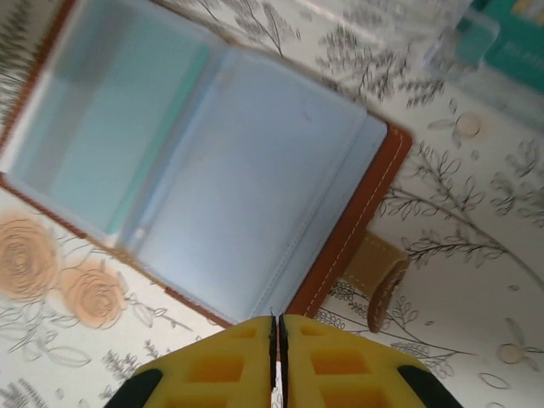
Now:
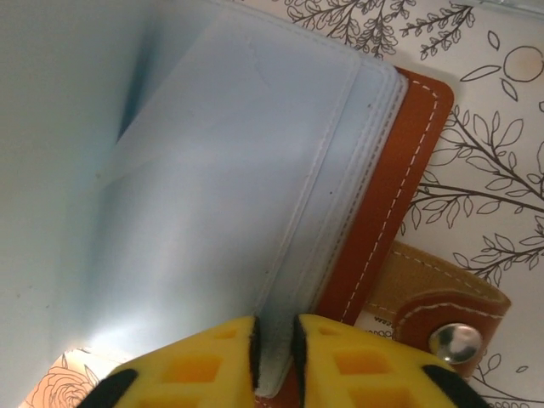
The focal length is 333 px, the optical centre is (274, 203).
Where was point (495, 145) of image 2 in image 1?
[441, 172]
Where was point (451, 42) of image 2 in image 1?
[427, 100]
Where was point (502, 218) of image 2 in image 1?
[437, 220]
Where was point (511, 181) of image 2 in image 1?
[446, 197]
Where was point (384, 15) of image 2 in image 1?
[389, 72]
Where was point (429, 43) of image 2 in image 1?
[414, 97]
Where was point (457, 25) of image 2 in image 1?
[433, 90]
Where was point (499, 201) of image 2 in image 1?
[437, 209]
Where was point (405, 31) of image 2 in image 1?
[401, 85]
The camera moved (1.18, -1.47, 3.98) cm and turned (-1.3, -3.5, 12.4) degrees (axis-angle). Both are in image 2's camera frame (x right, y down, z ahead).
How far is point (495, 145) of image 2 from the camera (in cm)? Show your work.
In image 1: (441, 172)
Lens distortion: small
With the camera's turn undone = (441, 172) rotated by (1.3, 3.5, -12.4) degrees = (456, 125)
Shift in x = 456 - 495 = -39 px
Pixels from centre = 456 - 274 = 182 px
Depth = (focal length × move right - pixels from centre × move ahead) / shift = (333 × 1.18 - 182 × 3.98) / (-39) = (392.94 - 724.36) / (-39) = -331.42 / (-39) = 8.5 cm
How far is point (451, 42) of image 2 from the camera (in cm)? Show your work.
In image 1: (427, 100)
Lens distortion: small
With the camera's turn undone = (427, 100) rotated by (1.3, 3.5, -12.4) degrees = (426, 55)
Shift in x = 426 - 451 = -25 px
Pixels from centre = 426 - 274 = 152 px
Depth = (focal length × move right - pixels from centre × move ahead) / shift = (333 × 1.18 - 152 × 3.98) / (-25) = (392.94 - 604.96) / (-25) = -212.02 / (-25) = 8.5 cm
